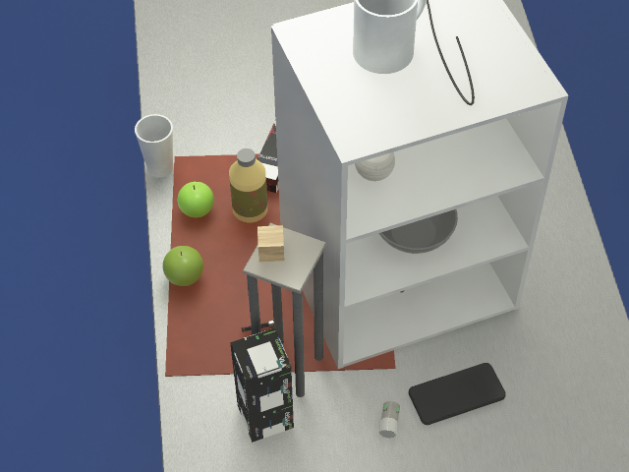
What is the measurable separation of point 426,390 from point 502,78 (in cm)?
53.9

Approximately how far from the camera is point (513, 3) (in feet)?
8.00

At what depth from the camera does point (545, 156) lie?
170.5 cm

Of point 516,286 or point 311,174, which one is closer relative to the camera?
point 311,174

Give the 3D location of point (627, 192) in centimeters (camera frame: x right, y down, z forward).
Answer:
(76.2, -10.6, 298.6)

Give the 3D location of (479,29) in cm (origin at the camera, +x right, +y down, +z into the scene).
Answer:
(22.5, -28.1, 167.4)

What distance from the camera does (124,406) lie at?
2.64 m

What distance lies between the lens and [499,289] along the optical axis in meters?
2.02

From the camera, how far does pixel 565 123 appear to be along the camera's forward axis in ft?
10.24

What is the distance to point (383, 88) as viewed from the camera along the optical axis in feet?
5.28

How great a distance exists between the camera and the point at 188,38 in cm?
238.5

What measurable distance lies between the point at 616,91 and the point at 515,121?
151.3 cm

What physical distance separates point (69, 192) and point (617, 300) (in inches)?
58.54

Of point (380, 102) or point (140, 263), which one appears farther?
point (140, 263)

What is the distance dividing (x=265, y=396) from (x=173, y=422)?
19.5 centimetres

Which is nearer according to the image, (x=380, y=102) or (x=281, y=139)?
(x=380, y=102)

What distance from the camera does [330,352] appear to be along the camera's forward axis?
1.96 meters
